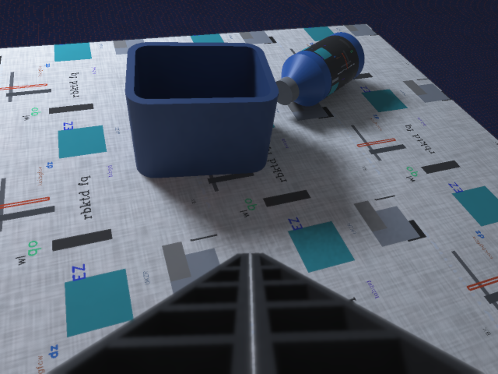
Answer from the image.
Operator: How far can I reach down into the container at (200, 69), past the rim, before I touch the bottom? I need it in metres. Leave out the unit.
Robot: 0.081
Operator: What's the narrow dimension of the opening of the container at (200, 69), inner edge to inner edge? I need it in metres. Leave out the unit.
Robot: 0.093
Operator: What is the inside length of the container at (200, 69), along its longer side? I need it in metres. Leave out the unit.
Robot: 0.122
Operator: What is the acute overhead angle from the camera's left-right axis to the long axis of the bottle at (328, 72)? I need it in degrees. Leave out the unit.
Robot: 48
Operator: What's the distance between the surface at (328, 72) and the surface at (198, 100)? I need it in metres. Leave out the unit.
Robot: 0.194
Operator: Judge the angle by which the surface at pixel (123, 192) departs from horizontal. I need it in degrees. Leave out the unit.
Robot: 0
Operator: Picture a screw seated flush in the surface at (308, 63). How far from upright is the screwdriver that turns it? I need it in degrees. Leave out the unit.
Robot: 38
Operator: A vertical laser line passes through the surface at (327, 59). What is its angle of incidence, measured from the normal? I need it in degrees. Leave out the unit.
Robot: 28
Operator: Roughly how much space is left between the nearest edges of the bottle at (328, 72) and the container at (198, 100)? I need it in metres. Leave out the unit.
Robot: 0.026
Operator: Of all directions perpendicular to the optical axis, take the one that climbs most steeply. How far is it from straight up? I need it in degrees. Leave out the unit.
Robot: 46
